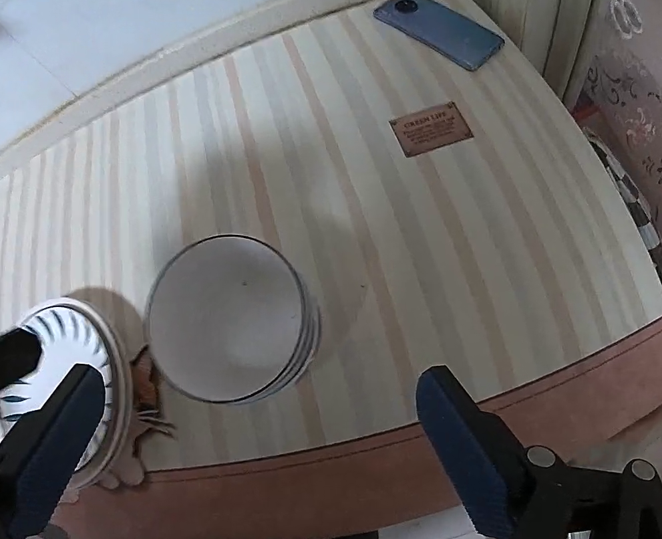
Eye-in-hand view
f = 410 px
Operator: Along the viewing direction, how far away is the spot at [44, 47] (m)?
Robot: Around 0.370 metres.
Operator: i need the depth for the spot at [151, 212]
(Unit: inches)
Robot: Somewhere near 16.6 inches.
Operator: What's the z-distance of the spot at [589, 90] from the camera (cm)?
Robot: Maybe 44.1 centimetres.
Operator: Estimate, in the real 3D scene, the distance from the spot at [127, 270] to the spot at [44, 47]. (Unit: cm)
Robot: Around 31.5 centimetres.
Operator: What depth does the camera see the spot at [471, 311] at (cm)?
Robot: Somewhere near 32.6 centimetres.
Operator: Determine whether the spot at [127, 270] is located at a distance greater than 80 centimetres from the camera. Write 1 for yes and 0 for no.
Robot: 0
